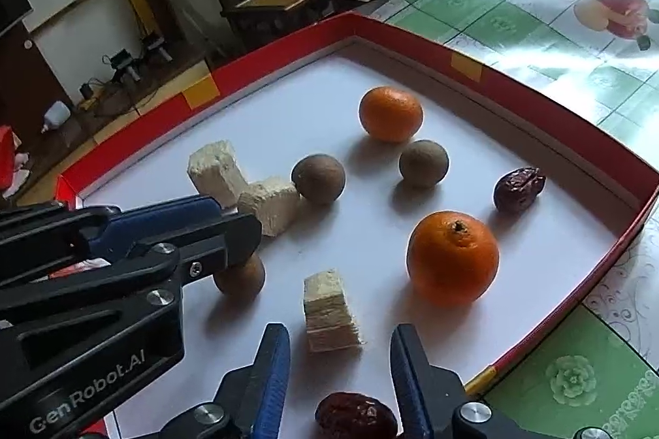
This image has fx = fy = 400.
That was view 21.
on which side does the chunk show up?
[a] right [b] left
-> b
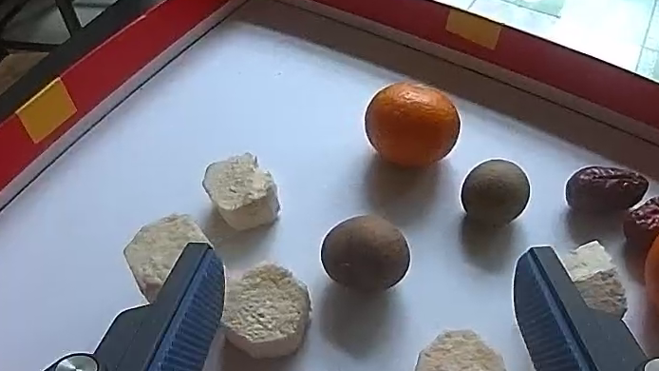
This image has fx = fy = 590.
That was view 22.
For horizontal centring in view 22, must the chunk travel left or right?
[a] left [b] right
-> a
